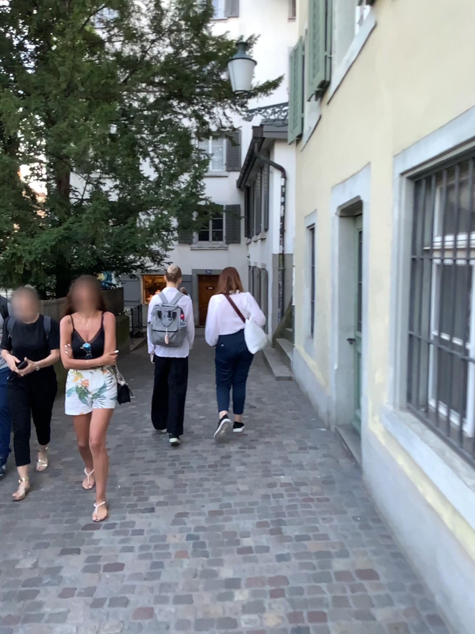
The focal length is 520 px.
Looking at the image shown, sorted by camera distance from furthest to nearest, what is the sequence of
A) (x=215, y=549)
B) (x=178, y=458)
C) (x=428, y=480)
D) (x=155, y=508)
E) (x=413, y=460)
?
1. (x=178, y=458)
2. (x=155, y=508)
3. (x=215, y=549)
4. (x=413, y=460)
5. (x=428, y=480)

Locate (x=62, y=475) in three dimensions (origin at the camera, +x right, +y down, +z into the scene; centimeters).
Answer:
(-141, 133, 422)

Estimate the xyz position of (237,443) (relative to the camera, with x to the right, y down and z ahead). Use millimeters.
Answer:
(9, 1241, 4883)

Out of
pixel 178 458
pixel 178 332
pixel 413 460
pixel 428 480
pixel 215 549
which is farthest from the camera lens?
pixel 178 332

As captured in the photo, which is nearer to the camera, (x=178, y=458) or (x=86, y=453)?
(x=86, y=453)

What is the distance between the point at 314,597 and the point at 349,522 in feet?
2.67

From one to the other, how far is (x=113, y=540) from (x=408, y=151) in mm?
2762

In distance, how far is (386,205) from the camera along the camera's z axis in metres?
3.10

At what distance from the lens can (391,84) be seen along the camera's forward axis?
3041 mm

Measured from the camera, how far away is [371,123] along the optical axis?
3.48m

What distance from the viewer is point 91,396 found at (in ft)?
11.6

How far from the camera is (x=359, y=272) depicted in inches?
186

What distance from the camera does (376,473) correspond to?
3.43 metres

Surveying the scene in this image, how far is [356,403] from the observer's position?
16.3 ft

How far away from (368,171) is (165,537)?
267cm

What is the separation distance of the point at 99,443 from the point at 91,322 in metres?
0.82

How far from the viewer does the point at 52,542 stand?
3.12 m

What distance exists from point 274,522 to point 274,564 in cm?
49

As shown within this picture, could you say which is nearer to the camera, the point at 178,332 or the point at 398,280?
the point at 398,280

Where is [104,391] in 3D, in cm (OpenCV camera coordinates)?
(-90, 55, 356)

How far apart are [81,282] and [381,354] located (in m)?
2.05

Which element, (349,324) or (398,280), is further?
(349,324)

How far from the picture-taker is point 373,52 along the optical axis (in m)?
3.40
